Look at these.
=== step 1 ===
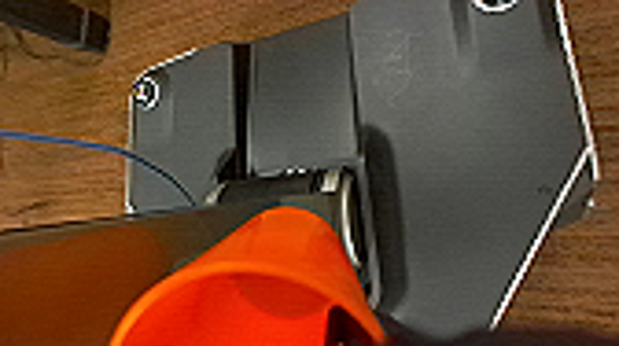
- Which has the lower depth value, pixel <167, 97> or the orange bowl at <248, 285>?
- the orange bowl at <248, 285>
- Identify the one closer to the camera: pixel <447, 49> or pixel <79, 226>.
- pixel <79, 226>
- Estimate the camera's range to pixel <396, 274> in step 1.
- 0.372 m
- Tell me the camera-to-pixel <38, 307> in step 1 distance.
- 0.102 m
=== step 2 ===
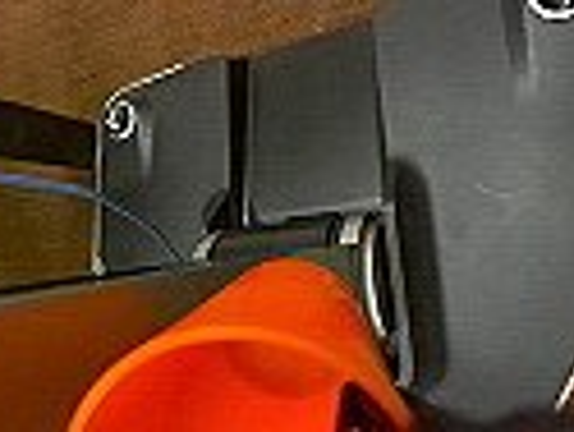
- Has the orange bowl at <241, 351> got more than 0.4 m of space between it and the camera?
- no
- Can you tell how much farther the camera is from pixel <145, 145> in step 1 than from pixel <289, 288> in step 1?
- 0.392 m
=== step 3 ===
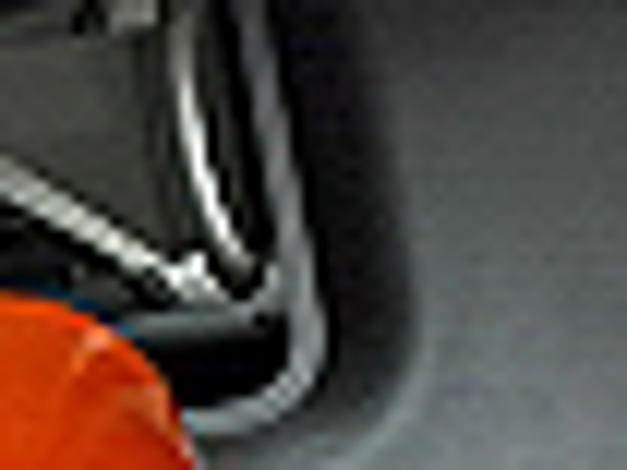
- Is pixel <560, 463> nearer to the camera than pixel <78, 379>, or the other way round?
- pixel <78, 379>
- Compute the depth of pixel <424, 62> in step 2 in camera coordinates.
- 0.412 m
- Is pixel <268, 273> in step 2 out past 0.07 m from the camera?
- yes
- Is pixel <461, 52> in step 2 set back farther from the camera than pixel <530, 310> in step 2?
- yes
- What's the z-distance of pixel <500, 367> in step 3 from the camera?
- 0.396 m
